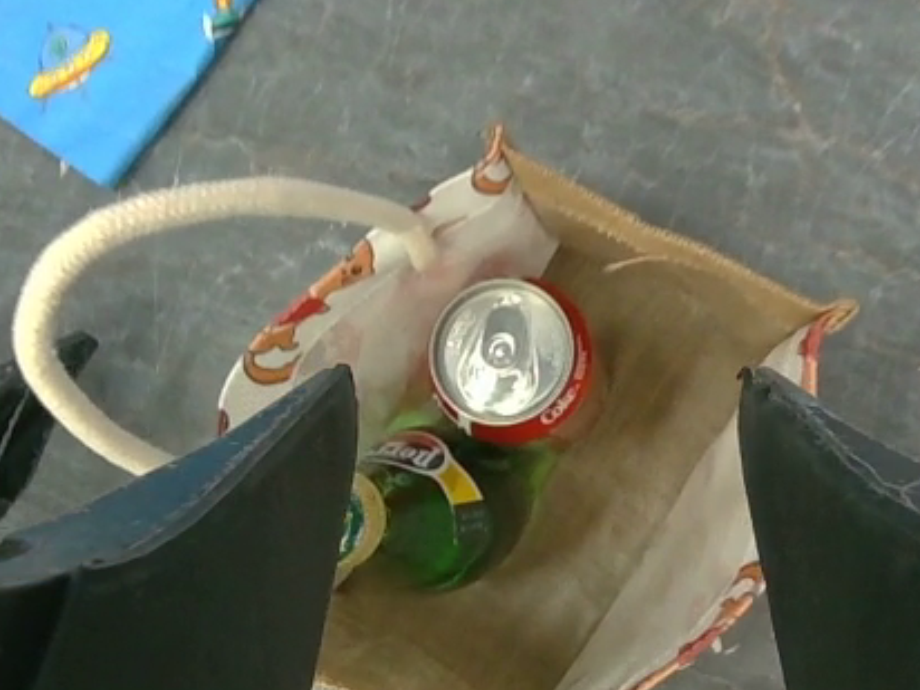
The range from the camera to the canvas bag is 40.2 cm.
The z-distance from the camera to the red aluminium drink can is 31.8 cm.
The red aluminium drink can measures 5.9 cm across.
